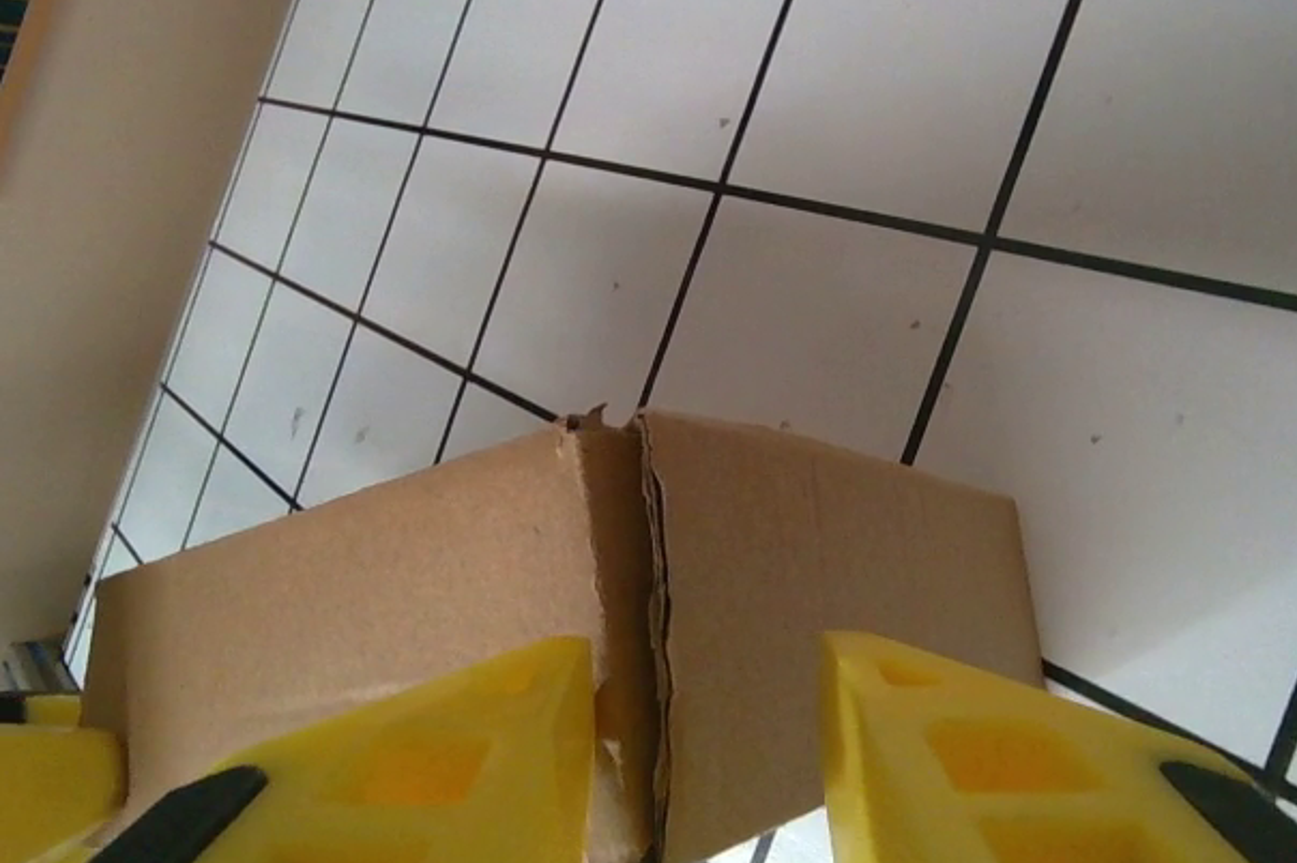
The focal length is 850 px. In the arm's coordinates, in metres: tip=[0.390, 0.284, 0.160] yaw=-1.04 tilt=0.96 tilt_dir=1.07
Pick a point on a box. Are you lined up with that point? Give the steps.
Box: pixel (698, 546)
Where the gripper would land, going straight down: (1056, 656)
Error right in the picture ≈ -0.007 m
Error up in the picture ≈ 0.017 m
Picture right, in the arm's axes = (cos(yaw), sin(yaw)) = (cos(-1.04), sin(-1.04)) = (0.506, -0.862)
Picture up, in the arm's axes = (-sin(yaw), cos(yaw)) = (0.862, 0.506)
Move = error right × picture right + error up × picture up = -0.007 × (0.506, -0.862) + 0.017 × (0.862, 0.506) = (0.011, 0.015) m
Target = tip + move = (0.390, 0.284) + (0.011, 0.015) = (0.401, 0.299) m
Length of the move = √(0.011² + 0.015²) = 0.019 m
Lined up (within 0.02 m)? 0.019 < 0.02, so yes
